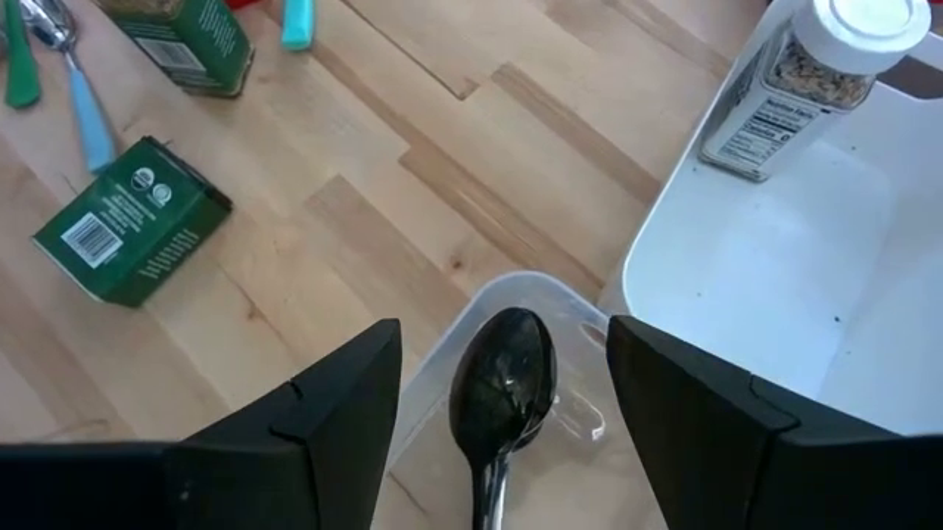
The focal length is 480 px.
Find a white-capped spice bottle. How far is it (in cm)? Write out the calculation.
Position in the image: (803, 83)
Opposite edges: (771, 38), (847, 111)
Span in pixels = sqrt((847 - 771)**2 + (111 - 38)**2) = 105 px
Actual span ~ 4.6 cm
Depth = focal length * actual span / span in pixels = 480 * 4.6 / 105 = 21.0 cm
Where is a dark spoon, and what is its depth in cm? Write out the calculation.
Position in the image: (506, 374)
Opposite edges: (450, 397), (535, 434)
Span in pixels = sqrt((535 - 450)**2 + (434 - 397)**2) = 93 px
Actual span ~ 4.1 cm
Depth = focal length * actual span / span in pixels = 480 * 4.1 / 93 = 21.2 cm
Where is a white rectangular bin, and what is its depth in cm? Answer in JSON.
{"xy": [781, 270], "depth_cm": 27.0}
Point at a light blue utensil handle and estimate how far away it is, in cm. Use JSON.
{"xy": [296, 22], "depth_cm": 30.9}
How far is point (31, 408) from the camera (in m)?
0.26
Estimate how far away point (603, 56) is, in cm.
31.3
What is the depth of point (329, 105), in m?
0.31
